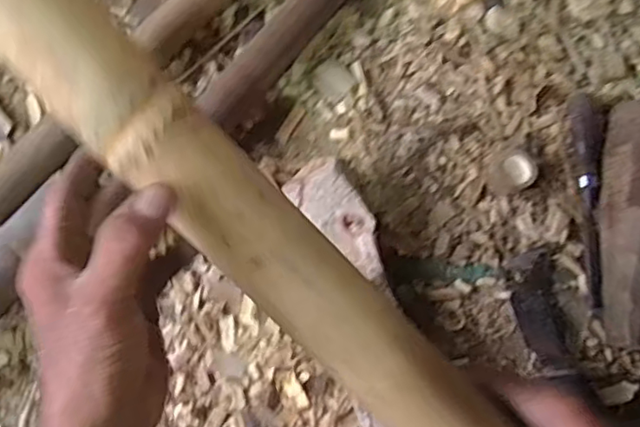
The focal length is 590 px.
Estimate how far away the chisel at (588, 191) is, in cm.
62.3
